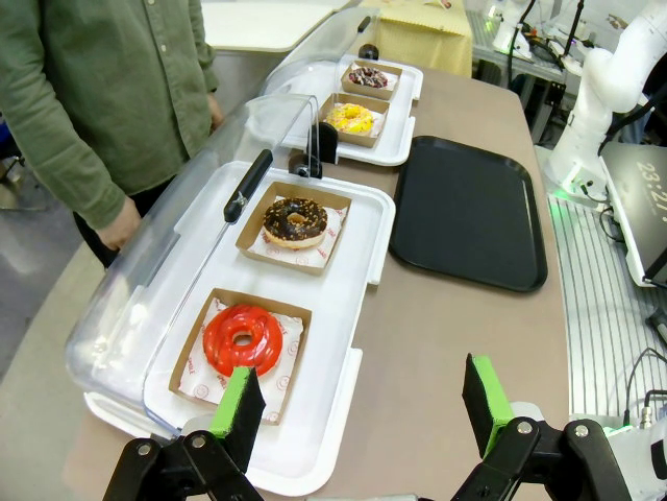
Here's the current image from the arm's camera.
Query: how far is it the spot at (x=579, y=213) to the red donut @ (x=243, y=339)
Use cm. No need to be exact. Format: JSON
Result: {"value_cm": 91}
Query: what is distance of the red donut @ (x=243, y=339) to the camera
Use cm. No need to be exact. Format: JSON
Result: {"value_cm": 42}
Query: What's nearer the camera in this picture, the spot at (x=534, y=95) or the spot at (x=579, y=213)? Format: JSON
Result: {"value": "spot at (x=579, y=213)"}
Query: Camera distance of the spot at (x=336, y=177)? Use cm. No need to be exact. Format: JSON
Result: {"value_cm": 65}
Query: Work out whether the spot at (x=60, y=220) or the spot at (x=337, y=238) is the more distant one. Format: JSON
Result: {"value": "spot at (x=60, y=220)"}
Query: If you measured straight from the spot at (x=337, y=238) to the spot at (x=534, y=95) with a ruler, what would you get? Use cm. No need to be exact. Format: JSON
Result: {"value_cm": 200}
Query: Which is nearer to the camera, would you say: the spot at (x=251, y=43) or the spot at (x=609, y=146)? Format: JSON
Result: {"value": "spot at (x=609, y=146)"}
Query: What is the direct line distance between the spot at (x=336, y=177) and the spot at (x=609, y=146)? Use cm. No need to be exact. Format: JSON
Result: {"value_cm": 86}
